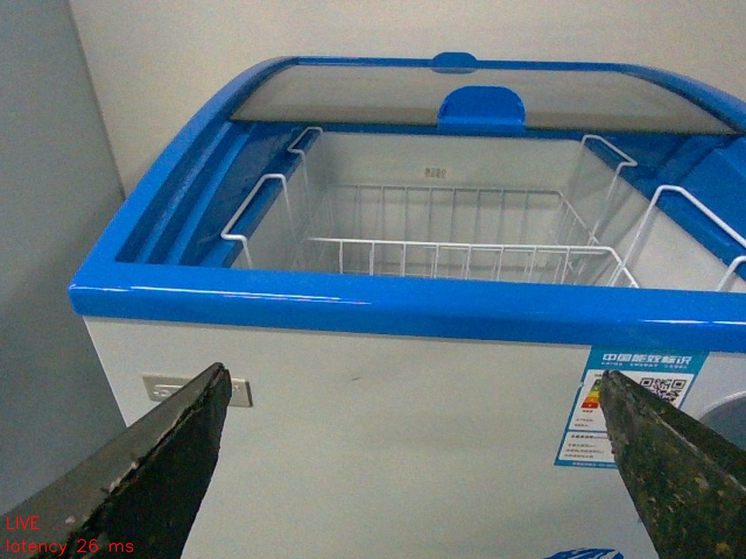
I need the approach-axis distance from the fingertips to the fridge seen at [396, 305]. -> 13.7 cm.
